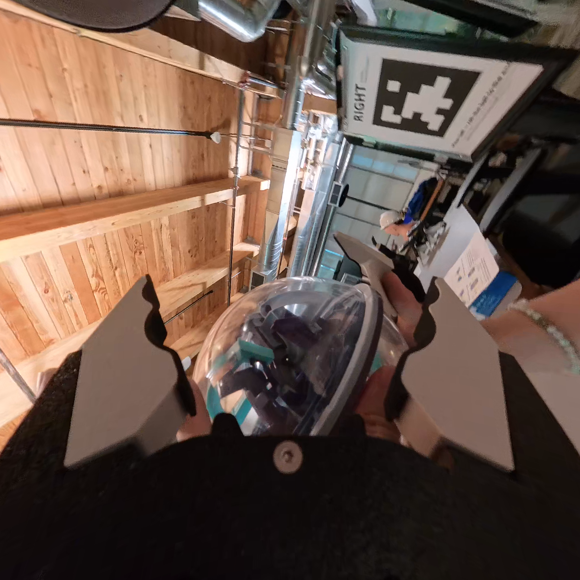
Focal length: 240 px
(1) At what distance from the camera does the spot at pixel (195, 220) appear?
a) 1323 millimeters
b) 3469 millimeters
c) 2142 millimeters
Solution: b
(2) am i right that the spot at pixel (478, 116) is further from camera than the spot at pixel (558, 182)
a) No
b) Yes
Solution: a
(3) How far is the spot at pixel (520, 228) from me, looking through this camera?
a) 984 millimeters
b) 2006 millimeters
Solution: a
